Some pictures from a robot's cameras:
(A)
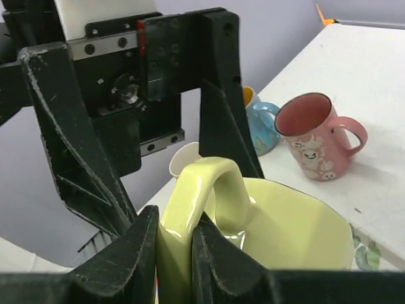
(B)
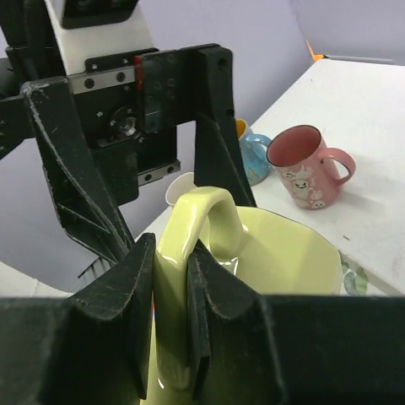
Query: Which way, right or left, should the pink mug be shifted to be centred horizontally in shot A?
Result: Left
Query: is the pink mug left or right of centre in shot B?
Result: Right
